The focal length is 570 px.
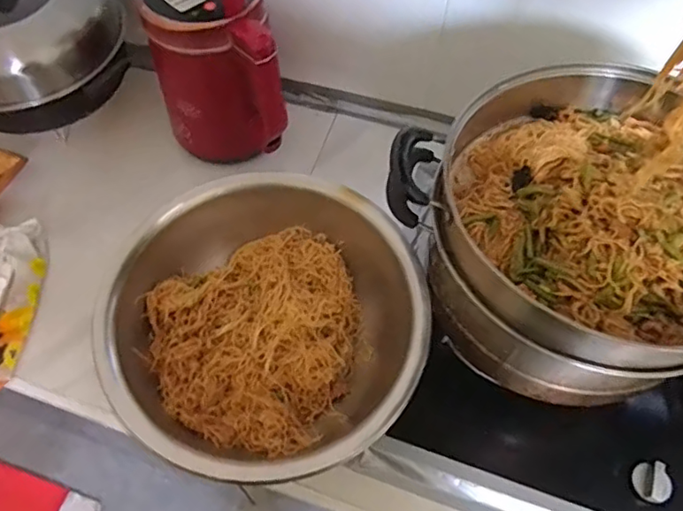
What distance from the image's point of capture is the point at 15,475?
4.745 feet

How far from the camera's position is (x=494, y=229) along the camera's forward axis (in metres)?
0.549

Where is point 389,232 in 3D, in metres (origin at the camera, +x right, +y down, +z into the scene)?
(0.058, -0.028, 0.692)

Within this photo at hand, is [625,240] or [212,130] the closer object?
[625,240]

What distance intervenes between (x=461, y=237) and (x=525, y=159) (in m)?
0.115

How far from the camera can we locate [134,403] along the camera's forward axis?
61.9cm

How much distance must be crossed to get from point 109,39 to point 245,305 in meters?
0.438

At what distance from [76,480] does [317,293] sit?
1127 mm

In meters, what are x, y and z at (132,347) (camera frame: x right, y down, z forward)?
(-0.256, 0.112, 0.683)

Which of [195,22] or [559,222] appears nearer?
[559,222]

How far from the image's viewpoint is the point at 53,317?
76.3 centimetres

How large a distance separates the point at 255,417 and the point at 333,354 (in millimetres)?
120

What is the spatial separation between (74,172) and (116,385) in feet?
1.418

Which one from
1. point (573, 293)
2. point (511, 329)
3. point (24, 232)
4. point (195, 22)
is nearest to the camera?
point (573, 293)

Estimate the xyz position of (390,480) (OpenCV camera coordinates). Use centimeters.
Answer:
(5.5, 25.9, 67.1)

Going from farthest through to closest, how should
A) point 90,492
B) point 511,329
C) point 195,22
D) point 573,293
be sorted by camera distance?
point 90,492 > point 195,22 > point 511,329 > point 573,293

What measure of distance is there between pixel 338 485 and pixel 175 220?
15.02 inches

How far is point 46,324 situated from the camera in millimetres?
758

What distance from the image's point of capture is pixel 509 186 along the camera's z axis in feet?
1.907

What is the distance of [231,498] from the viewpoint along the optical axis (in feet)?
4.633

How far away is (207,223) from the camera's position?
0.753 meters

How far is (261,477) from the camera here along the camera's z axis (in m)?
0.560

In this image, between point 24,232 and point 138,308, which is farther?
point 24,232
